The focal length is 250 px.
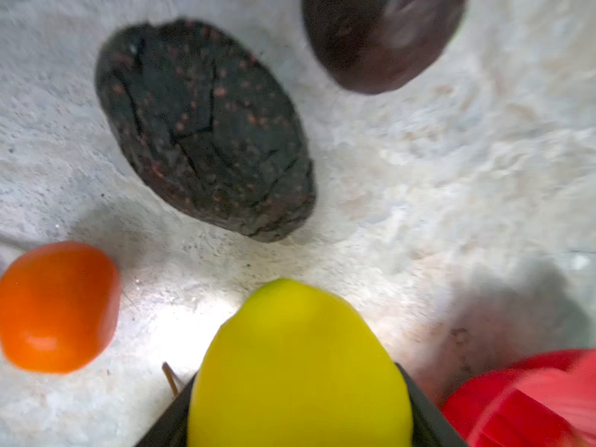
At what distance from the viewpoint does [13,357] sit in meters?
0.077

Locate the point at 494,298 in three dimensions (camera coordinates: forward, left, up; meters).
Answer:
(0.195, -0.155, -0.056)

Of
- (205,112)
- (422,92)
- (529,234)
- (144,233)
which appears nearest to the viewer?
(205,112)

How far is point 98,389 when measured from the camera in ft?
0.394

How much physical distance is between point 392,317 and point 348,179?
0.094 meters

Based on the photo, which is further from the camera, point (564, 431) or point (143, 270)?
point (564, 431)

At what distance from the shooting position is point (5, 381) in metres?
0.108

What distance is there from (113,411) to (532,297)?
0.305 metres

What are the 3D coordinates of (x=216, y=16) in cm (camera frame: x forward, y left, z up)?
(11.1, 3.5, 8.3)

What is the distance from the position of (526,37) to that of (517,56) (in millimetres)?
12

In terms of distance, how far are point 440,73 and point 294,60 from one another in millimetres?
90

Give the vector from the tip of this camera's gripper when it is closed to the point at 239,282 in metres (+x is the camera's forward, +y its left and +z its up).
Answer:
(0.040, 0.030, 0.024)

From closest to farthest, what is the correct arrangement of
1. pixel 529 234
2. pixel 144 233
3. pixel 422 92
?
1. pixel 144 233
2. pixel 422 92
3. pixel 529 234

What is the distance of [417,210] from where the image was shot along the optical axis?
0.160 metres

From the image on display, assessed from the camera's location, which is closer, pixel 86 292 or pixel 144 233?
pixel 86 292

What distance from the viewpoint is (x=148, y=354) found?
124 mm

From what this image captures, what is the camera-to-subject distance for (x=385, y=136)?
145 mm

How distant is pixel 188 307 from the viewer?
12.7cm

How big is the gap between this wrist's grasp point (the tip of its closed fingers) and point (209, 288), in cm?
6.1

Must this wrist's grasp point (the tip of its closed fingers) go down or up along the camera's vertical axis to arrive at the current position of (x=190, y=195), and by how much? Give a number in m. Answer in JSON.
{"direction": "up", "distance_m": 0.061}

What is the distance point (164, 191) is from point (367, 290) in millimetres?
128

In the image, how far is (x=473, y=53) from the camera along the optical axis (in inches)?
6.03

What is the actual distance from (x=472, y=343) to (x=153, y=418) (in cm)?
22.6

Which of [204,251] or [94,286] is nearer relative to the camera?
[94,286]

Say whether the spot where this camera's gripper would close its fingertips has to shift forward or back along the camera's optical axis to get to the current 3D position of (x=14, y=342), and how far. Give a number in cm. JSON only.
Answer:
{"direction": "back", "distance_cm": 1.8}

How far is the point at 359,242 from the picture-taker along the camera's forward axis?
0.150 metres

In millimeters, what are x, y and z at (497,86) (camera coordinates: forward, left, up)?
(162, -128, 82)
